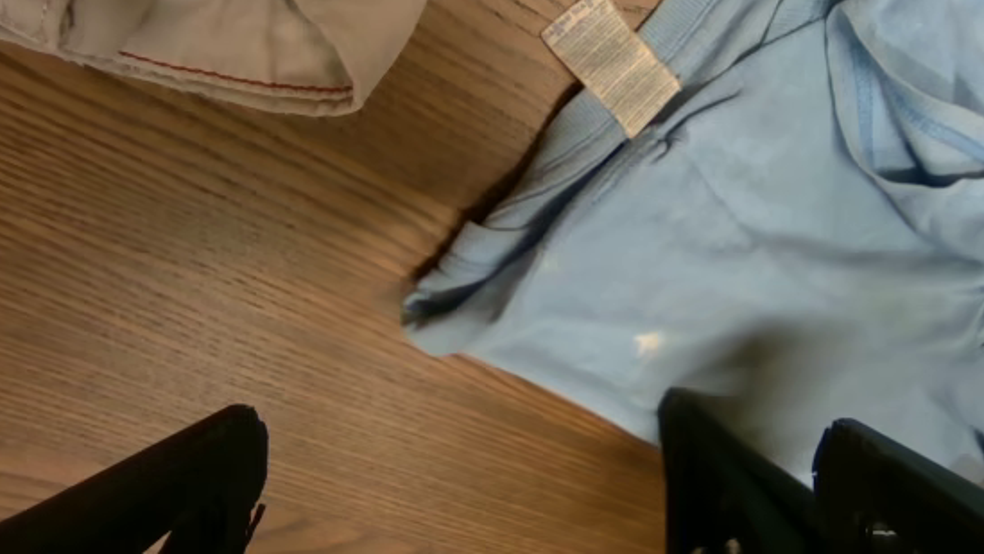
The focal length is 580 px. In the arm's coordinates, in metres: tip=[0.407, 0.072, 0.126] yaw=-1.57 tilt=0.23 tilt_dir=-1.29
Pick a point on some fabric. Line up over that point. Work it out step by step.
Fabric: pixel (827, 255)
Spot straight below the gripper: (466, 188)
Error right in the picture ≈ 0.155 m
Error up in the picture ≈ -0.038 m
Picture right, in the arm's axes = (cos(yaw), sin(yaw)) = (cos(-1.57), sin(-1.57)) = (0.001, -1.000)
Picture up, in the arm's axes = (-sin(yaw), cos(yaw)) = (1.000, 0.001)
Move = error right × picture right + error up × picture up = 0.155 × (0.001, -1.000) + (-0.038) × (1.000, 0.001) = (-0.038, -0.155) m
Goal = tip + move = (0.407, 0.072) + (-0.038, -0.155) = (0.369, -0.083) m
Distance to move = √((-0.038)² + (-0.155)²) = 0.160 m
Already lined up (within 0.02 m)? 0.160 ≥ 0.02, so no
